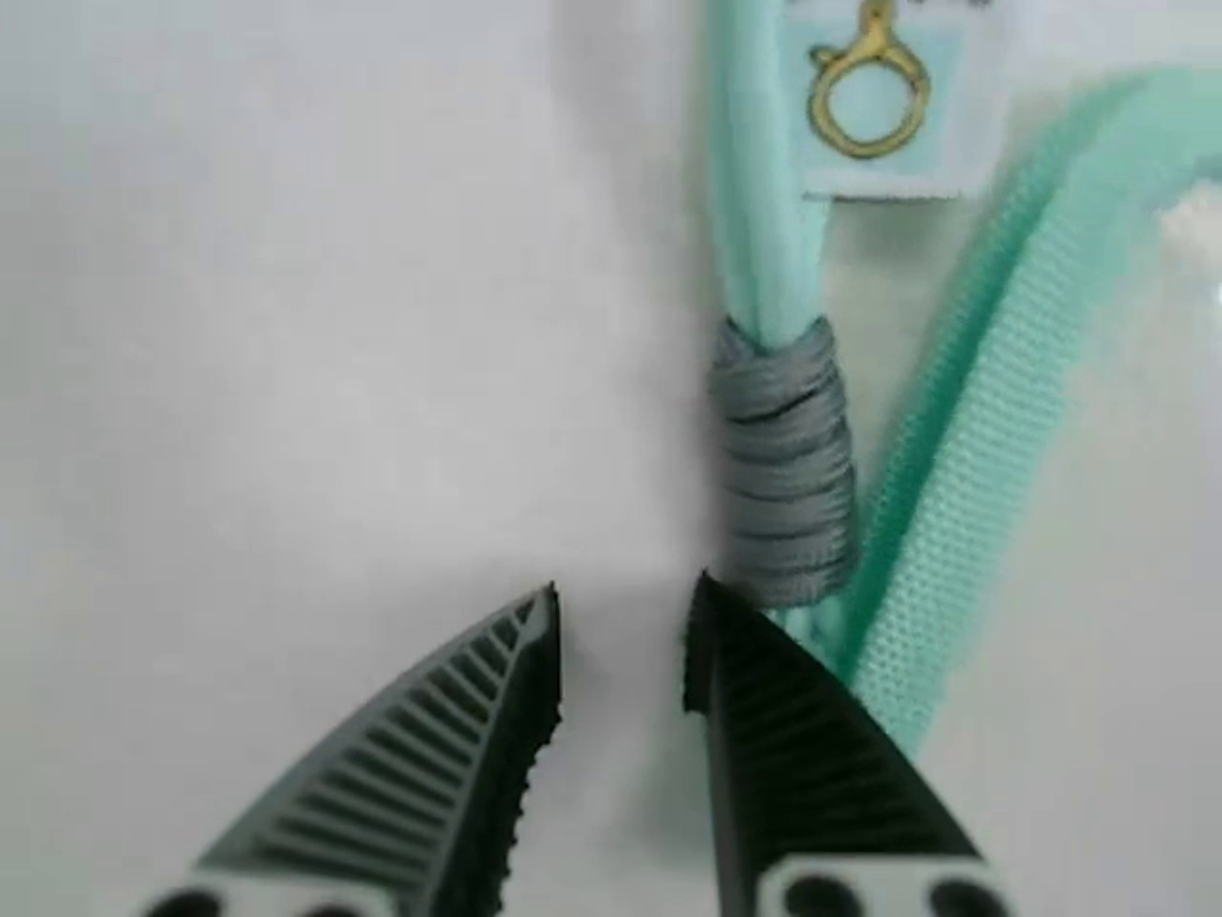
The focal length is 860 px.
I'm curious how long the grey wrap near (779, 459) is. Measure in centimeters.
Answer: My estimate is 4.0 cm.
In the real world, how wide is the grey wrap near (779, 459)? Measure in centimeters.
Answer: My estimate is 2.0 cm.
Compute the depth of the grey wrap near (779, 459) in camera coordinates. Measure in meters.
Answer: I'd estimate 0.127 m.
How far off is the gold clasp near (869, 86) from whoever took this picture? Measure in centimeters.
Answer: 11.5 cm, roughly.
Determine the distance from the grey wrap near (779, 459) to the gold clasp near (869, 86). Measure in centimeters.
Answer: 5.2 cm
